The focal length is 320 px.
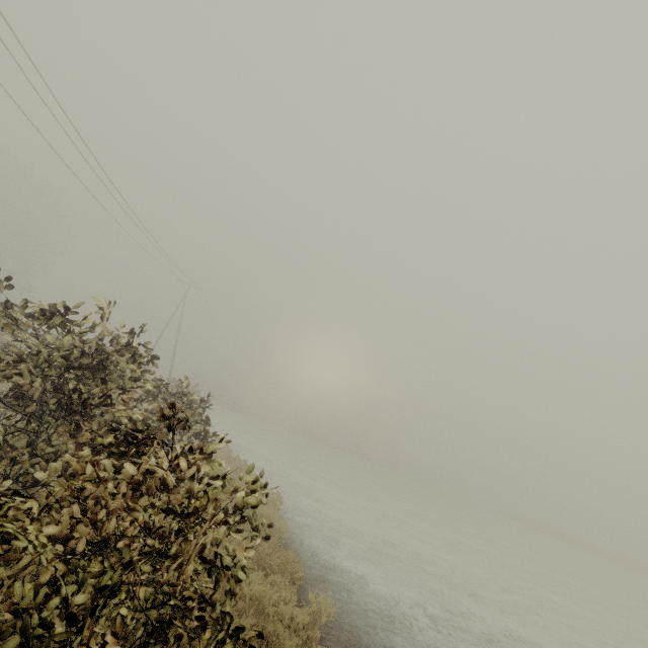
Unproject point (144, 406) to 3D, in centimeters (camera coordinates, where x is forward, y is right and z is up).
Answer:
(866, -481, -221)

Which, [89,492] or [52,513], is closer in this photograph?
[89,492]

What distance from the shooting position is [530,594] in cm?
1462

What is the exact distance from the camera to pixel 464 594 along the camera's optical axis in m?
10.8

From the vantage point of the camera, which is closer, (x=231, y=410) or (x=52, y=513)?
(x=52, y=513)

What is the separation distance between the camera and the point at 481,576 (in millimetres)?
14211

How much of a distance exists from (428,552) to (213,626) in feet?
52.1

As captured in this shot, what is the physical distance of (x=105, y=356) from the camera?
17.8 ft

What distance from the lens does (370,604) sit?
7.54 meters

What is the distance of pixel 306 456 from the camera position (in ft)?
113

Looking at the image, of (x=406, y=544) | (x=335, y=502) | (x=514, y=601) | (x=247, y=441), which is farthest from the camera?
(x=247, y=441)

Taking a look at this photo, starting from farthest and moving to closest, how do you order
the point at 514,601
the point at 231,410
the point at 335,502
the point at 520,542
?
the point at 231,410
the point at 520,542
the point at 335,502
the point at 514,601

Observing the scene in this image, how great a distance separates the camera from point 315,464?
1215 inches

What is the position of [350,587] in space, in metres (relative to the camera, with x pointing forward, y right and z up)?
(8.02, 0.66, -6.53)

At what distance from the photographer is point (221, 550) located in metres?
5.98

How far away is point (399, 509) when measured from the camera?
23719 millimetres

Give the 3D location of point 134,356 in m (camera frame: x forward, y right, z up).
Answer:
(5.45, -3.19, -0.55)

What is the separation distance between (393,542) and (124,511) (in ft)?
49.3

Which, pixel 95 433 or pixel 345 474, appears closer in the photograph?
pixel 95 433
